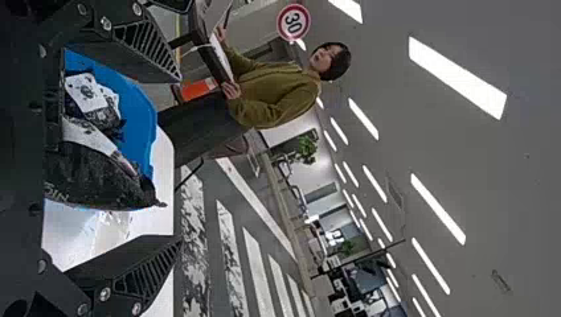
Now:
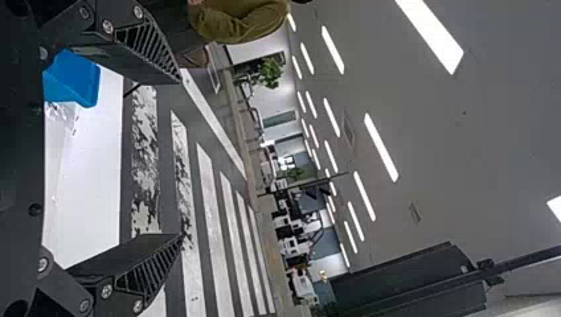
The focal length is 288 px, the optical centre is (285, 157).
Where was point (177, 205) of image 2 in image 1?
[229, 298]
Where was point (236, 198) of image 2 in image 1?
[288, 283]
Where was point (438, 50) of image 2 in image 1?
[476, 99]
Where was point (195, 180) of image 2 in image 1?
[244, 268]
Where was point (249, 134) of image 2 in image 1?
[292, 212]
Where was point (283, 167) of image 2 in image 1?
[332, 242]
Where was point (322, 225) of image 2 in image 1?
[386, 304]
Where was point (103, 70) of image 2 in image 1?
[156, 168]
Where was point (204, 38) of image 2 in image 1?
[244, 127]
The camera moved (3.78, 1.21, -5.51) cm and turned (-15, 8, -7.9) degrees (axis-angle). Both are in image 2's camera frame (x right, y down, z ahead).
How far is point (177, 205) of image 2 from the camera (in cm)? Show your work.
Same point in image 1: (229, 298)
Lens distortion: small
With the camera's turn undone = (229, 298) rotated by (15, -8, 7.9) degrees = (179, 206)
Shift in x = 179 - 177 = 2 px, too small to triangulate
Depth ≈ 276.1 cm
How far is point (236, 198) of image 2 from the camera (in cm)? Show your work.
Same point in image 1: (288, 283)
Lens distortion: small
With the camera's turn undone = (288, 283) rotated by (15, -8, 7.9) degrees = (237, 198)
Shift in x = 237 - 236 = 1 px, too small to triangulate
Depth ≈ 545.2 cm
